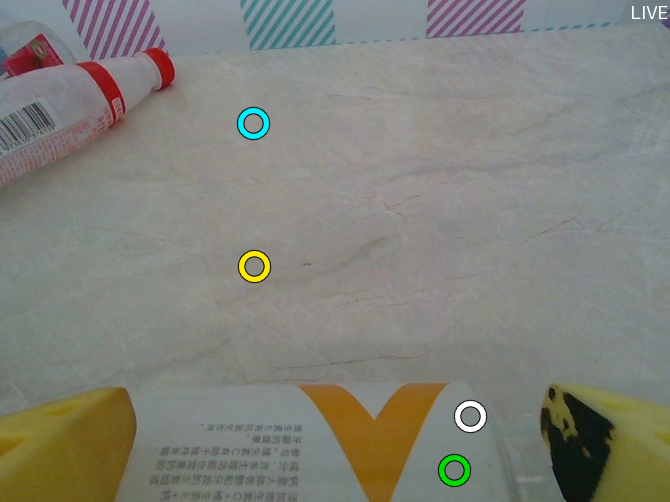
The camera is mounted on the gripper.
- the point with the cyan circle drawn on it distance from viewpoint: 0.309 metres
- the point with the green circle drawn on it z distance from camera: 0.091 metres
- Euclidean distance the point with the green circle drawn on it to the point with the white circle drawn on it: 0.015 metres
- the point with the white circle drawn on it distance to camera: 0.101 metres
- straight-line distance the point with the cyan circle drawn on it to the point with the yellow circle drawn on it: 0.139 metres
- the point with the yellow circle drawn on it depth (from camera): 0.219 metres
